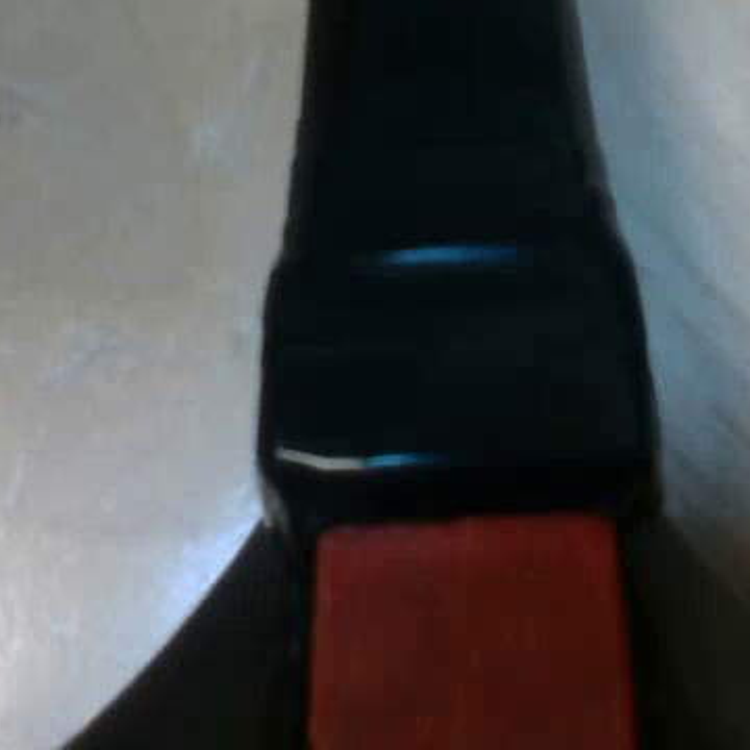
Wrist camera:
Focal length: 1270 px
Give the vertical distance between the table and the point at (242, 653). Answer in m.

~0.052 meters.

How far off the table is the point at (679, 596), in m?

~0.048 meters.

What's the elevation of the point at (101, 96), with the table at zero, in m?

~0.000 meters.

